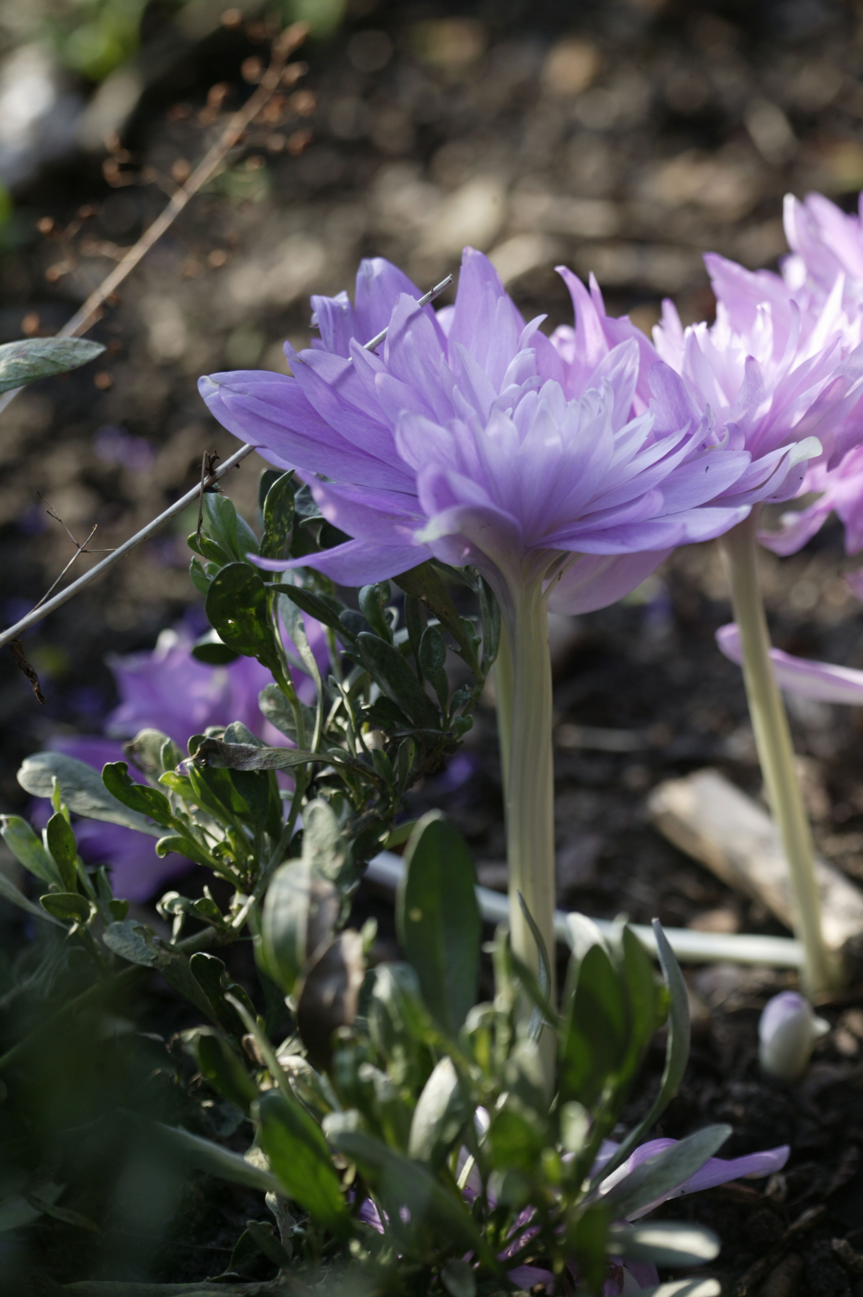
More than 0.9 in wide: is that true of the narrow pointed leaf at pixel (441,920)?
no

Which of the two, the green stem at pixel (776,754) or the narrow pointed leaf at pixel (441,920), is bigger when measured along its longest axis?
the green stem

